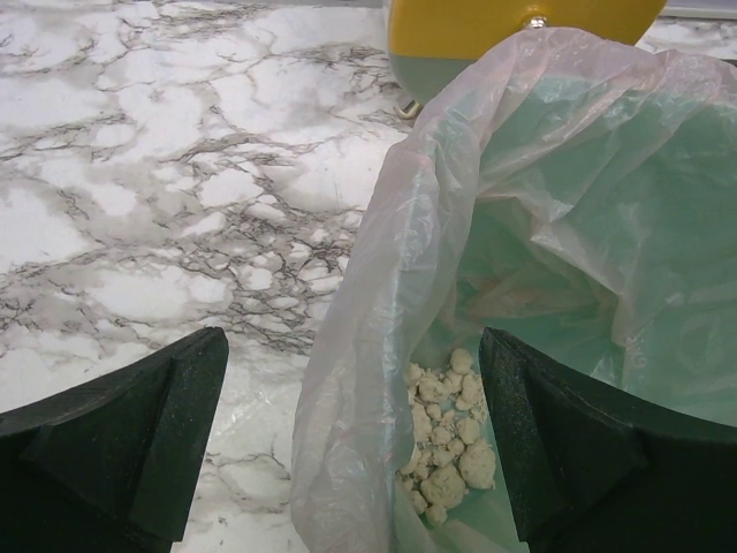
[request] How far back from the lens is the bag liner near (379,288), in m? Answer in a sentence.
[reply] The range from the camera to the bag liner near (379,288) is 0.136 metres.
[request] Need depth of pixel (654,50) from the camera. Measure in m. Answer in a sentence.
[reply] The camera is separated from pixel (654,50) by 0.576 metres.
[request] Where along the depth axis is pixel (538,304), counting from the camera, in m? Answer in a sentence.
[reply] Pixel (538,304) is at a depth of 0.336 metres.
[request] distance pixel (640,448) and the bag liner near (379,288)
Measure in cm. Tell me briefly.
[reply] Straight-line distance, pixel (640,448) to the bag liner near (379,288): 8.4 centimetres.
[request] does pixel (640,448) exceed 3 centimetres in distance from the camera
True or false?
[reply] True
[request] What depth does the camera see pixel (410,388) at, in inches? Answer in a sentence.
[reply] Pixel (410,388) has a depth from the camera of 14.2 inches.
